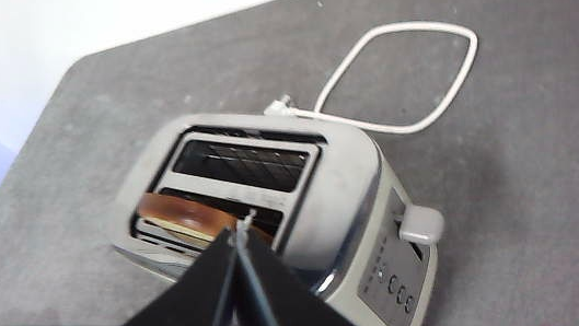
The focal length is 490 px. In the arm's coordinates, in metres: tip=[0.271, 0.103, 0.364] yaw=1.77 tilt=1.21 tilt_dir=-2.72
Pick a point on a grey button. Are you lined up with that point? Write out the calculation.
Grey button: pixel (420, 225)
Going straight down, the gripper lands: below the picture
Gap right in the picture ≈ 0.021 m
Gap up in the picture ≈ 0.126 m
Picture right, in the arm's axes = (cos(yaw), sin(yaw)) = (cos(1.77), sin(1.77)) = (-0.198, 0.980)
Picture up, in the arm's axes = (-sin(yaw), cos(yaw)) = (-0.980, -0.198)
Move = gap right * picture right + gap up * picture up = 0.021 * (-0.198, 0.980) + 0.126 * (-0.980, -0.198) = (-0.128, -0.004) m
Goal = tip + move = (0.271, 0.103) + (-0.128, -0.004) = (0.143, 0.099) m
Length of the move = sqrt((-0.128)^2 + (-0.004)^2) = 0.128 m
Lined up (within 0.02 m)? 0.128 >= 0.02, so no
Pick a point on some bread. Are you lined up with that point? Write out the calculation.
Bread: pixel (182, 213)
Going straight down, the gripper lands: below the picture
Gap right in the picture ≈ -0.134 m
Gap up in the picture ≈ 0.144 m
Picture right, in the arm's axes = (cos(yaw), sin(yaw)) = (cos(1.77), sin(1.77)) = (-0.198, 0.980)
Picture up, in the arm's axes = (-sin(yaw), cos(yaw)) = (-0.980, -0.198)
Move = gap right * picture right + gap up * picture up = -0.134 * (-0.198, 0.980) + 0.144 * (-0.980, -0.198) = (-0.115, -0.160) m
Goal = tip + move = (0.271, 0.103) + (-0.115, -0.160) = (0.156, -0.057) m
Length of the move = sqrt((-0.115)^2 + (-0.160)^2) = 0.197 m
Lined up (within 0.02 m)? 0.197 >= 0.02, so no
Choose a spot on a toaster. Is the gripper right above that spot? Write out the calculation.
Toaster: pixel (347, 198)
Going straight down, the gripper lands: below the picture
Gap right in the picture ≈ -0.014 m
Gap up in the picture ≈ 0.131 m
Picture right, in the arm's axes = (cos(yaw), sin(yaw)) = (cos(1.77), sin(1.77)) = (-0.198, 0.980)
Picture up, in the arm's axes = (-sin(yaw), cos(yaw)) = (-0.980, -0.198)
Move = gap right * picture right + gap up * picture up = -0.014 * (-0.198, 0.980) + 0.131 * (-0.980, -0.198) = (-0.126, -0.040) m
Goal = tip + move = (0.271, 0.103) + (-0.126, -0.040) = (0.145, 0.063) m
Length of the move = sqrt((-0.126)^2 + (-0.040)^2) = 0.132 m
Lined up (within 0.02 m)? 0.132 >= 0.02, so no
